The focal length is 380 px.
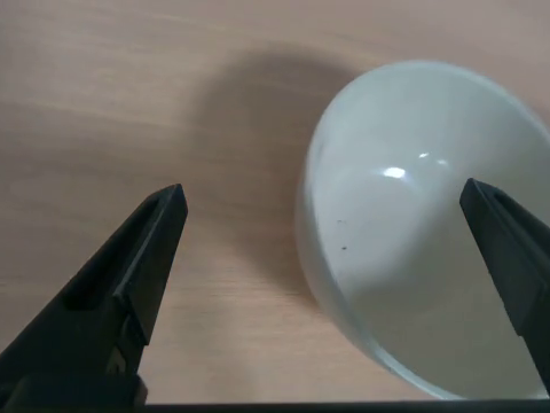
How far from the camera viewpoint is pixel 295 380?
175 millimetres

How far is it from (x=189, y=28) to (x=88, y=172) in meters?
0.098

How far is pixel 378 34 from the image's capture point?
25.4cm

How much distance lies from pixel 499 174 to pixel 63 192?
211 millimetres

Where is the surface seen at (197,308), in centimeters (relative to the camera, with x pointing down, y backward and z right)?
(4.6, -17.2, -3.5)

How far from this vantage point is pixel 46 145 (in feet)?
0.568

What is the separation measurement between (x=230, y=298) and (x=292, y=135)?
95mm

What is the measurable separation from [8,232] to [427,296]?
0.647ft

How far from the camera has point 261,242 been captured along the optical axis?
189 mm

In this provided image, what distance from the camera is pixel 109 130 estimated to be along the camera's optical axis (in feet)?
0.600

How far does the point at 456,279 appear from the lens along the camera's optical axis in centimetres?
19.1

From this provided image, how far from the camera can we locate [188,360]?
0.541ft

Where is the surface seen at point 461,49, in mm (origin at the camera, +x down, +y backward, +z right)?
(-119, -277, 142)

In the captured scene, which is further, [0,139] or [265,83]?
[265,83]

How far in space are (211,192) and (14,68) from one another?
10.5cm

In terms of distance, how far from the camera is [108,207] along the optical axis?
0.568ft

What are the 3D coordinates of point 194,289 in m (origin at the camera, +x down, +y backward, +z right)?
(0.038, -0.174, -0.037)

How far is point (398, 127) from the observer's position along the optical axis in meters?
0.192

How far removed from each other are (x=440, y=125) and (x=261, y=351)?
145mm
